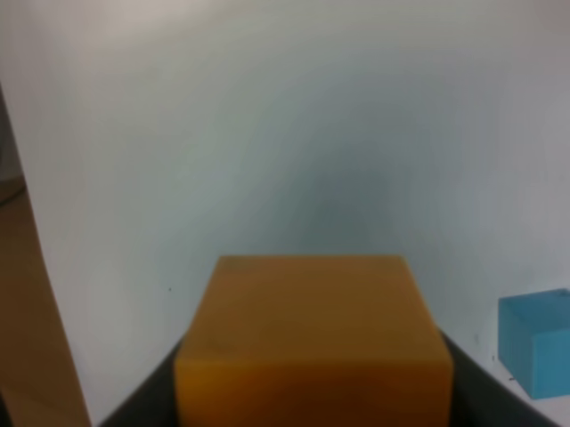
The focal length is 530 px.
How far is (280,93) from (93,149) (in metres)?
0.094

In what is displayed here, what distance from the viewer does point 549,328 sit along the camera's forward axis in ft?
0.866

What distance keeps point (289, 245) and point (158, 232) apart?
6.8 centimetres

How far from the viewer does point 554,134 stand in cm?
27.2

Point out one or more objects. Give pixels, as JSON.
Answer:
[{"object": "blue cube", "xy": [537, 341]}]

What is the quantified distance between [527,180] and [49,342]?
0.265m

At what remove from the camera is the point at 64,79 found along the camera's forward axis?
251 millimetres

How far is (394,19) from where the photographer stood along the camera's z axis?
0.248 meters

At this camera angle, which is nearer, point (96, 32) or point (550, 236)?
point (96, 32)

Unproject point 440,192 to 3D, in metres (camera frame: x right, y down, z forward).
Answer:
(0.081, -0.013, 0.276)

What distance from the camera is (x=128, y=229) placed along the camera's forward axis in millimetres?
272

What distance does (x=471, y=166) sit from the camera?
27.3 cm

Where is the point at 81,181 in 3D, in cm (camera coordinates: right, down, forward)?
(-9.9, -1.7, 26.4)

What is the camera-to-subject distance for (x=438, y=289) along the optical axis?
0.971 ft

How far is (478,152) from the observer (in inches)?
10.68

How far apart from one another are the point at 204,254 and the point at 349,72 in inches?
4.58
